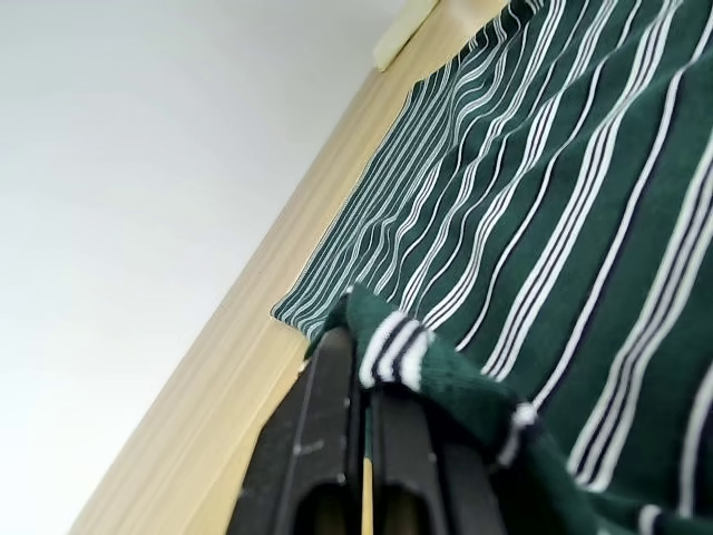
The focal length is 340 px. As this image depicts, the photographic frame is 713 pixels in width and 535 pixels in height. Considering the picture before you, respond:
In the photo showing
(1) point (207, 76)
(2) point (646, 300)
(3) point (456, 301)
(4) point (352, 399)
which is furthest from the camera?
(1) point (207, 76)

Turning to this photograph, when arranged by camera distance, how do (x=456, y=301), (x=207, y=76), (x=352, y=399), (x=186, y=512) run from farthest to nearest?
(x=207, y=76) → (x=186, y=512) → (x=456, y=301) → (x=352, y=399)

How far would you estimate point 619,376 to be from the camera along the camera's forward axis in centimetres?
9.1

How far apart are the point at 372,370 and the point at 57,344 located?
25.22 inches

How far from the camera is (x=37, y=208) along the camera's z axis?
47.5cm

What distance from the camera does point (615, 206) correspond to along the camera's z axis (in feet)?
0.383

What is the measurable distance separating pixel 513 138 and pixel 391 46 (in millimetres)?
483

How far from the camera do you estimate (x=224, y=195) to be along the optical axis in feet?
1.985

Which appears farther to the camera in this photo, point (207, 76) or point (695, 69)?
point (207, 76)

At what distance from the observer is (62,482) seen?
528 mm

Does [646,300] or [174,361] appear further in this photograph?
[174,361]

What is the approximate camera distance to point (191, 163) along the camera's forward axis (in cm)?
57.0

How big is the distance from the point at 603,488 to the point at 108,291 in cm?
64.2

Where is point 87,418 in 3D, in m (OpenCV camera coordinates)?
(-0.437, 0.211, 0.538)

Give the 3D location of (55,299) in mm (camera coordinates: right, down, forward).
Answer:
(-452, 19, 498)

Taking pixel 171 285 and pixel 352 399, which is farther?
pixel 171 285

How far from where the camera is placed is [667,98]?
0.116 meters

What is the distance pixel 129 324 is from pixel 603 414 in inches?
25.27

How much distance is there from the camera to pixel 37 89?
456mm

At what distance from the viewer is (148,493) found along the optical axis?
0.366 metres

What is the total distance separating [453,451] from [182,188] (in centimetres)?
63.1

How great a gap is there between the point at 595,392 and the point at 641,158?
8.4 cm

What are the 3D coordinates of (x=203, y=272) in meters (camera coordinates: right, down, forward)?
(-0.280, -0.025, 0.601)
